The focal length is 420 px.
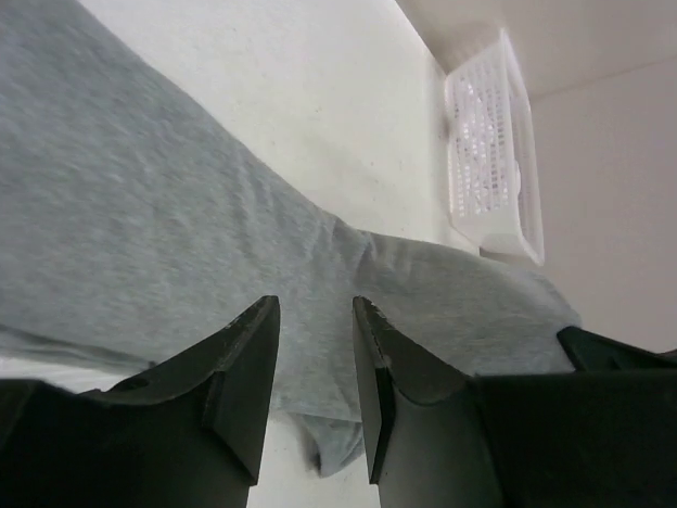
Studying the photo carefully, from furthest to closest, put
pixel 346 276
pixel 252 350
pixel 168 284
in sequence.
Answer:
1. pixel 346 276
2. pixel 168 284
3. pixel 252 350

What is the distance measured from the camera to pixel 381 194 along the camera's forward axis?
480mm

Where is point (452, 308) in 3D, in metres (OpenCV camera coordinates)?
(0.087, 0.042, 0.325)

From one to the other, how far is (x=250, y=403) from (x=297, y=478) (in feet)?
0.813

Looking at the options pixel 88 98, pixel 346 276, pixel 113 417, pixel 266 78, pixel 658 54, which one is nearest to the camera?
pixel 113 417

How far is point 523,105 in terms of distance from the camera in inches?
32.91

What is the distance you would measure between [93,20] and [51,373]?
181 mm

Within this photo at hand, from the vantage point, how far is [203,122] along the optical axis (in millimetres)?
274

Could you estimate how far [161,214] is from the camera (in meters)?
0.240

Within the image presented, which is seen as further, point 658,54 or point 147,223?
point 658,54

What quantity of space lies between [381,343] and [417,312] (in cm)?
24.3

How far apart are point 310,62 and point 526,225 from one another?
1.873 ft

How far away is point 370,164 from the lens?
46.5 centimetres

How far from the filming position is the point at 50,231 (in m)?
0.190

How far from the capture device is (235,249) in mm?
286

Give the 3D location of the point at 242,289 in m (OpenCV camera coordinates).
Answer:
(-0.066, 0.024, 0.288)

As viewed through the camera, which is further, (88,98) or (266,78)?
(266,78)

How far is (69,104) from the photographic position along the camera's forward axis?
0.670 ft

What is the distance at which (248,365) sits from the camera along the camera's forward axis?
10.2cm

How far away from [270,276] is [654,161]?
731 millimetres

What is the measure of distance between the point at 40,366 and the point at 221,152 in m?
0.166

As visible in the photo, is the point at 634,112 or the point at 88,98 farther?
the point at 634,112

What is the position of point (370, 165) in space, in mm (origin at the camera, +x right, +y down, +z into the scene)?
(35, -96, 464)
